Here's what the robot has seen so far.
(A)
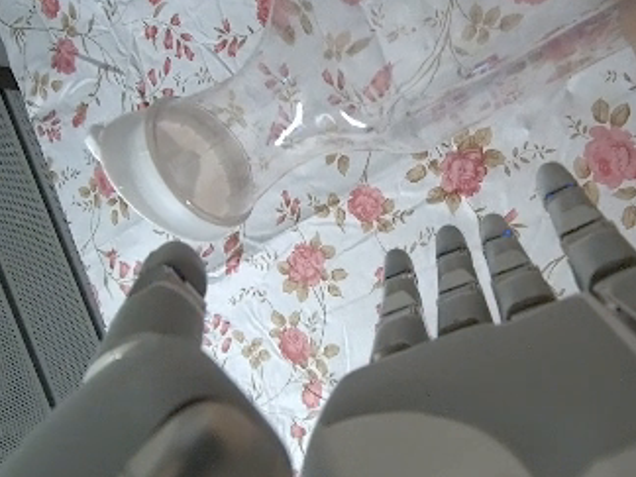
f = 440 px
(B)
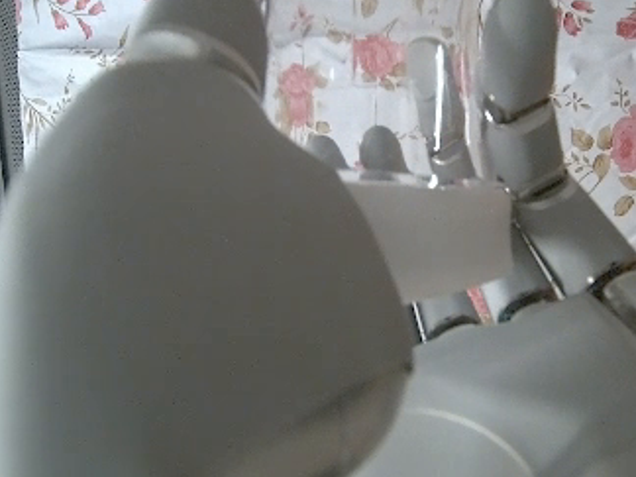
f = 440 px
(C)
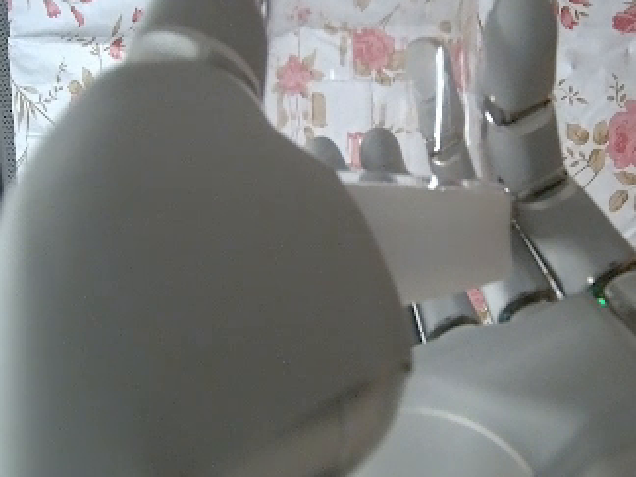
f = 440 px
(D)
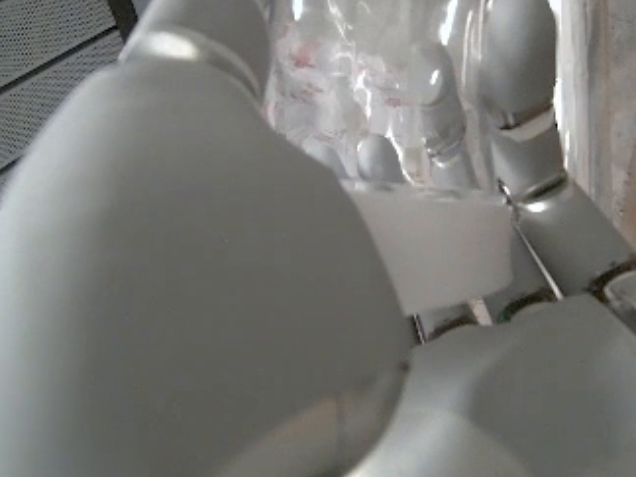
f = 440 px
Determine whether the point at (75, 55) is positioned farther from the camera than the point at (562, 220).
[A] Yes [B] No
[A] Yes

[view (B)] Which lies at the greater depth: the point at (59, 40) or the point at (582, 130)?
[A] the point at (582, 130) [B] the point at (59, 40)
[B] the point at (59, 40)

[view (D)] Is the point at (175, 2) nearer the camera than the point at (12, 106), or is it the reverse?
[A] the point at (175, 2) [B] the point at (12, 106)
[A] the point at (175, 2)

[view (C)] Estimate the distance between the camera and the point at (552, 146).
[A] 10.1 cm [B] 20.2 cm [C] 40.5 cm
[A] 10.1 cm

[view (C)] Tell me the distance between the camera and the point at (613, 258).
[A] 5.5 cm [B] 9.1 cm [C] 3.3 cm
[B] 9.1 cm

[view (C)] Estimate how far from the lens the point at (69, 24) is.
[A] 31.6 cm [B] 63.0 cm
[B] 63.0 cm

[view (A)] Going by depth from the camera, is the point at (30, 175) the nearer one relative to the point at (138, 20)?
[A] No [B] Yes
[A] No

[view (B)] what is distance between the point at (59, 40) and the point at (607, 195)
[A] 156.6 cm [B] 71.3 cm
[B] 71.3 cm

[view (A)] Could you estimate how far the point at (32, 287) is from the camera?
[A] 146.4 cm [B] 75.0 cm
[A] 146.4 cm

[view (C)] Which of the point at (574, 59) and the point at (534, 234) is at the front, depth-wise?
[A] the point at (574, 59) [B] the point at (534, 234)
[B] the point at (534, 234)

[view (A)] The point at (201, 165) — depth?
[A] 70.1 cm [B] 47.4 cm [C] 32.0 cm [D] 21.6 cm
[D] 21.6 cm

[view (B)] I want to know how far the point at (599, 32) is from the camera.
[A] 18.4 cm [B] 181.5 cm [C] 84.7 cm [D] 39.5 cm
[D] 39.5 cm

